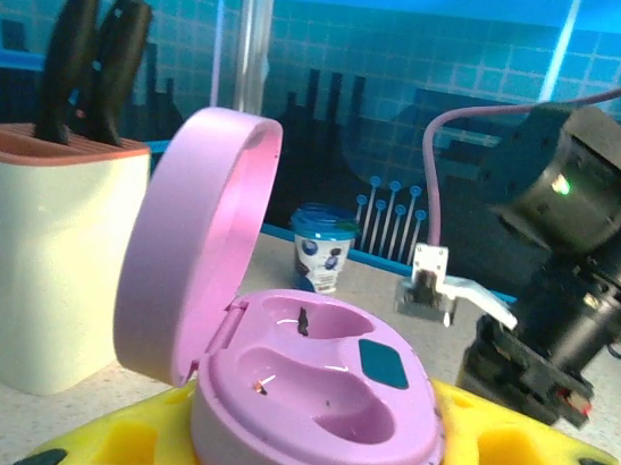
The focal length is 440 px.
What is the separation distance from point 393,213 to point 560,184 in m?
0.575

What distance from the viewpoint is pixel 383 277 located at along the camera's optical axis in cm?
71.4

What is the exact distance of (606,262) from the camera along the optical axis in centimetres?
24.8

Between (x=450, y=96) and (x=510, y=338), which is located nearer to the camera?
(x=510, y=338)

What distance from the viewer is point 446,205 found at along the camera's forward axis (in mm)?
754

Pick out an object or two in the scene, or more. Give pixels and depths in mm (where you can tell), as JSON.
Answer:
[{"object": "open lilac charging case", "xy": [319, 424]}, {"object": "lid", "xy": [194, 242], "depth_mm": 57}]

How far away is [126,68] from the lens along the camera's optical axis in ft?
1.152

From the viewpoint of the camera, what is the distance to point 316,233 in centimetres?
56.7

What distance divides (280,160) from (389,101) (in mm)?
236

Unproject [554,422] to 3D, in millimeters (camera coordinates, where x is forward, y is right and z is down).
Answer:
(258, 146, 114)

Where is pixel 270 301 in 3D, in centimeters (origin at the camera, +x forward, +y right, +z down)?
(9.2, -0.8, 1.4)

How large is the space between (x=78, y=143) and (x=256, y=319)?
352 mm

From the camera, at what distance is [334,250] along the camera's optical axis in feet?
1.923

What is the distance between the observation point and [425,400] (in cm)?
6.8

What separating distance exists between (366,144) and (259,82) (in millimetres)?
235

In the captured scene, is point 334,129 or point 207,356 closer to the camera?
point 207,356

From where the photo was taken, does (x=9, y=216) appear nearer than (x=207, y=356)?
No

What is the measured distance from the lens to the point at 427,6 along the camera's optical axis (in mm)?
696
